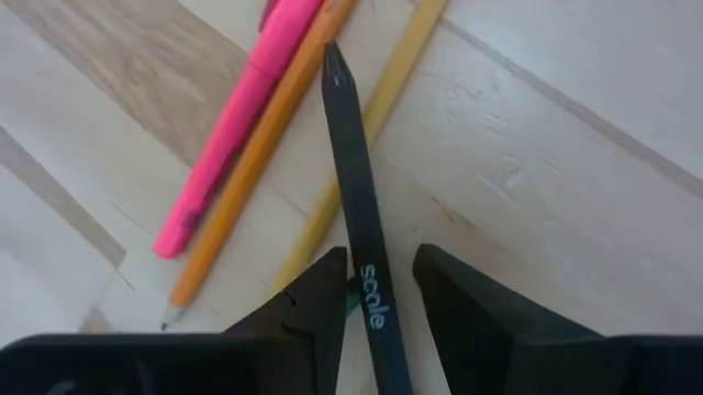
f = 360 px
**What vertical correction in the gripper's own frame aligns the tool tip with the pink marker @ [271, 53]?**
up 59mm

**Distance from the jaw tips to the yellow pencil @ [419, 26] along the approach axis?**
6mm

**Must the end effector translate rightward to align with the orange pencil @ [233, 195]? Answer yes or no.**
no

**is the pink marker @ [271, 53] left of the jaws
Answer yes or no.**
yes

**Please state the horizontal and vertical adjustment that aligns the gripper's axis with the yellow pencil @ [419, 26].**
right 7mm; up 66mm

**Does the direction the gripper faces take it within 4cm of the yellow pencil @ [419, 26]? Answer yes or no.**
no

